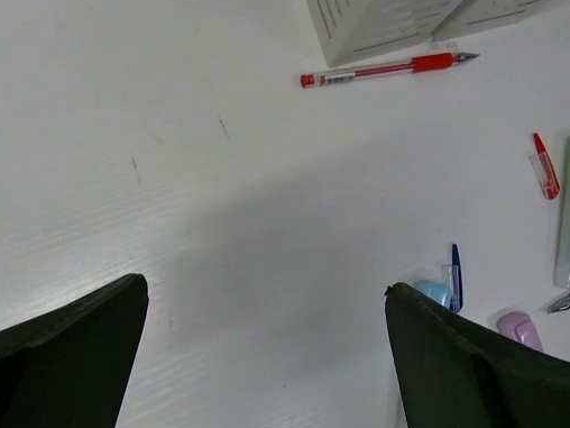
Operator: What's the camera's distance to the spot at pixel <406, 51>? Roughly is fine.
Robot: 33 cm
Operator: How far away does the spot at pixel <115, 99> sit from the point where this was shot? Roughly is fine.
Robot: 29 cm
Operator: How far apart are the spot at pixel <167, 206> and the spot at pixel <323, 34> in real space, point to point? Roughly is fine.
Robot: 16 cm
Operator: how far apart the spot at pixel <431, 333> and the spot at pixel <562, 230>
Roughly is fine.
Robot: 29 cm
